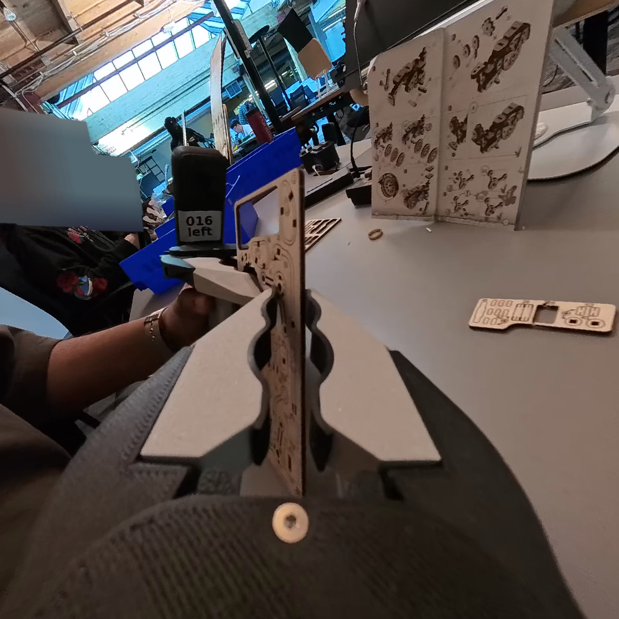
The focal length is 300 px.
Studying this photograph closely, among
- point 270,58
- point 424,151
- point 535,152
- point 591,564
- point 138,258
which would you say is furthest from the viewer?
point 270,58

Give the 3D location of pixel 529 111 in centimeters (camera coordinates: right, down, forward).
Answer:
(16.2, -14.6, 23.6)

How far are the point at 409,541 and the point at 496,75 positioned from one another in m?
0.32

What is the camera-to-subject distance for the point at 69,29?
4.43 m

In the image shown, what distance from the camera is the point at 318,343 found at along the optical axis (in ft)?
0.34

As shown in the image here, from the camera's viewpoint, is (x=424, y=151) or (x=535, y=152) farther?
(x=535, y=152)

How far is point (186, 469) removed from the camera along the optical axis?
0.195 ft

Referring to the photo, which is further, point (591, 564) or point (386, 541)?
point (591, 564)

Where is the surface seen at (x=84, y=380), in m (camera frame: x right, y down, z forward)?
(-0.260, 0.083, 0.327)

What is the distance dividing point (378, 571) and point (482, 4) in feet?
1.24

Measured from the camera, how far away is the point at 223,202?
278 millimetres

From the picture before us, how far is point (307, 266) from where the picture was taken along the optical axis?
0.42 metres

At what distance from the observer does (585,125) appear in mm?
341

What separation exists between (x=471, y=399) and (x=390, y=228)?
257 millimetres

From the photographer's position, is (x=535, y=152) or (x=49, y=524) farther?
(x=535, y=152)

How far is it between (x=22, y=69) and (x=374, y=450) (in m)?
6.97

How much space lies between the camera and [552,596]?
1.83 inches

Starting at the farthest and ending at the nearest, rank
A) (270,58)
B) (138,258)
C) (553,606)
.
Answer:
(270,58) > (138,258) > (553,606)

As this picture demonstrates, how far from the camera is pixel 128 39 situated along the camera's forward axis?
4801 millimetres

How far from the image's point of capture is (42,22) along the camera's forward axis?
4.04 meters

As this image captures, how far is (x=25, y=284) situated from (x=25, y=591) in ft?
4.59

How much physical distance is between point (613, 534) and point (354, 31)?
482mm

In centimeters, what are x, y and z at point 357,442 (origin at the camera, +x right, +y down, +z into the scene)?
(1.0, 3.0, 6.6)
